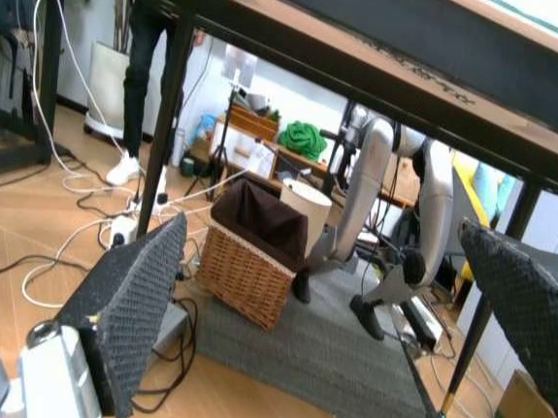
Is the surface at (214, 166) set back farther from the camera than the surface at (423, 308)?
yes
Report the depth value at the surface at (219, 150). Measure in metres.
About 2.04m.
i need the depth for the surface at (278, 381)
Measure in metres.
I'd say 0.99m.
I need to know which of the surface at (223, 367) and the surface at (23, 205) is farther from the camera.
The surface at (23, 205) is more distant.
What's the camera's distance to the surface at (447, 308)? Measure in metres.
Estimated at 2.07m.
